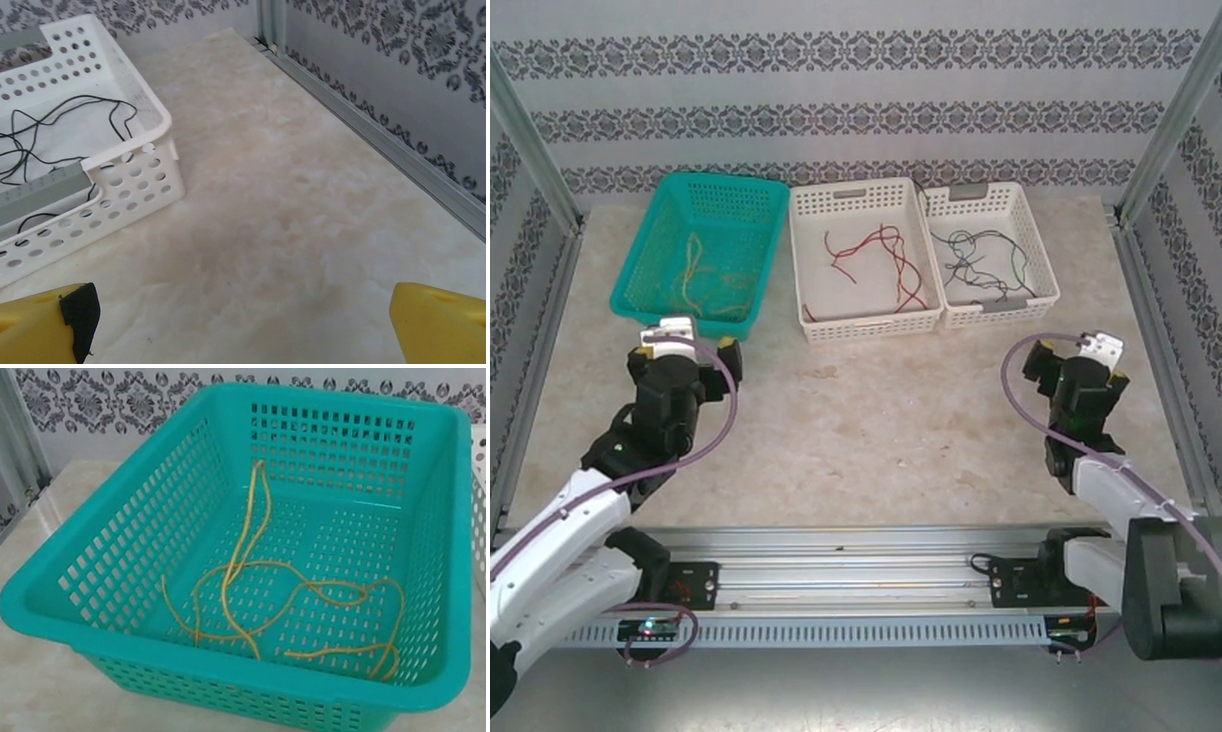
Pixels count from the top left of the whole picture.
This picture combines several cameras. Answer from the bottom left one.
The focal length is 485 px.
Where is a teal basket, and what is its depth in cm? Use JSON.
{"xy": [231, 671], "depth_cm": 23.6}
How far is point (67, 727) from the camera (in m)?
0.332
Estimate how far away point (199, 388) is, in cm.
52.0
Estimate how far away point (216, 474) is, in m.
0.491
